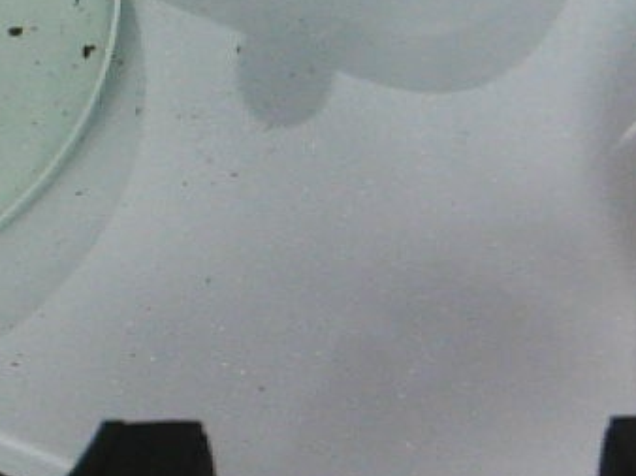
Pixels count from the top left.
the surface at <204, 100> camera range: 297 millimeters
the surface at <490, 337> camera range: 272 millimeters
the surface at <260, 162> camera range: 291 millimeters
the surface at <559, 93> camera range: 286 millimeters
